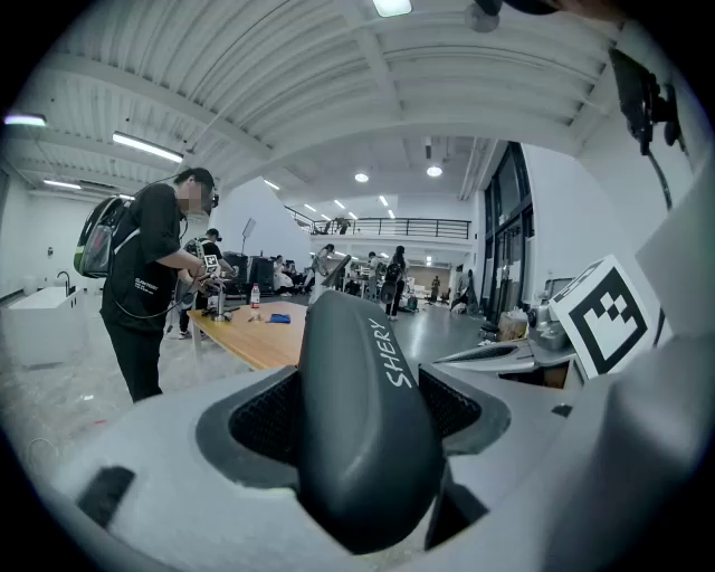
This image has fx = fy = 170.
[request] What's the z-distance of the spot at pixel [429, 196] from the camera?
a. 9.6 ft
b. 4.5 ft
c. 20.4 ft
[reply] c. 20.4 ft
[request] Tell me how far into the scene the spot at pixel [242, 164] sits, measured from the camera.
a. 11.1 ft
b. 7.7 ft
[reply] b. 7.7 ft
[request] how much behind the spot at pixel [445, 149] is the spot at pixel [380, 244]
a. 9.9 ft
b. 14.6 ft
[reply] a. 9.9 ft
